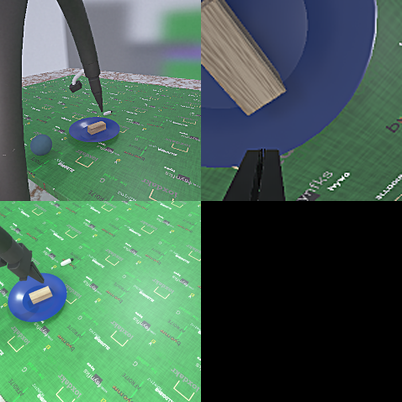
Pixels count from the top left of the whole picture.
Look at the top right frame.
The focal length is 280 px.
Work out how far the block at (229, 54) is from the camera's viewpoint. (Unit: cm) Roughly is fine. Write numbers in words. Fifteen centimetres.
How far is pixel (221, 66) from where the picture was taken? (Unit: cm) Roughly is fine. Write numbers in words. Fifteen centimetres.
Which of the two, pixel (324, 152) or pixel (229, 1), is further from the camera? Pixel (324, 152).
Work out how far pixel (221, 66) is from pixel (324, 152). (Unit: cm) Roughly is fine. Write numbers in words. Fourteen centimetres.
Measure the straight-line distance from the block at (229, 54) to pixel (388, 99). (Unit: cm) Roughly is fine. Write numbers in words. Fifteen centimetres.
